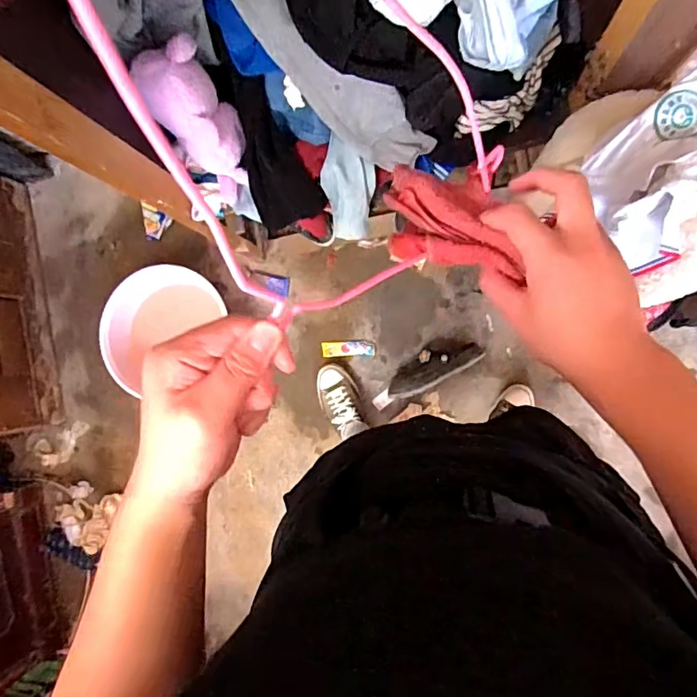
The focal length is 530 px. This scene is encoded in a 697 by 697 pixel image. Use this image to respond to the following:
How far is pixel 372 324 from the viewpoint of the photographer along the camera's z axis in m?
1.446

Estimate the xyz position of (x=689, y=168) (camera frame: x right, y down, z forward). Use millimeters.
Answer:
(383, -202, 595)

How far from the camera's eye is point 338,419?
1.383 meters

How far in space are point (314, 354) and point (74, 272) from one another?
78.3cm

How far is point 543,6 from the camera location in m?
0.708

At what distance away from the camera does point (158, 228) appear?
5.144 ft

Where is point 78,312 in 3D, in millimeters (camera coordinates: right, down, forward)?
(-855, -113, 1673)

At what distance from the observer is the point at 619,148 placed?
64.7 centimetres

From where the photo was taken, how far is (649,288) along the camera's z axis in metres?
0.655

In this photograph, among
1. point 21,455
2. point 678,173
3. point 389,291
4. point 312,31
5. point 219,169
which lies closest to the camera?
point 678,173

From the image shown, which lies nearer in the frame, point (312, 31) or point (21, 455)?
point (312, 31)

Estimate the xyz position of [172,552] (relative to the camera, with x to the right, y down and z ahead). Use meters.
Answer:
(-0.118, 0.136, 0.354)

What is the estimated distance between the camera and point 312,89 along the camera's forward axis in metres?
0.855

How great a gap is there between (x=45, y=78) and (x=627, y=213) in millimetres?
715

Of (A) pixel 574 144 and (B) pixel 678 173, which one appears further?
(A) pixel 574 144

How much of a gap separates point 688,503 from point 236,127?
0.876 m

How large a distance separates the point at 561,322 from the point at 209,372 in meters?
0.236

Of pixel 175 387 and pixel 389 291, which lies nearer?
pixel 175 387

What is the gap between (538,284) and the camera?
364mm

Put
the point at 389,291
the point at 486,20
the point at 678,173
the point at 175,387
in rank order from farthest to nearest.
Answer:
1. the point at 389,291
2. the point at 486,20
3. the point at 678,173
4. the point at 175,387

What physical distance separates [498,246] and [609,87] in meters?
0.485

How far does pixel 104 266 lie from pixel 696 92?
1.531m

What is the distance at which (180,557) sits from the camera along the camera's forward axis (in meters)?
0.359
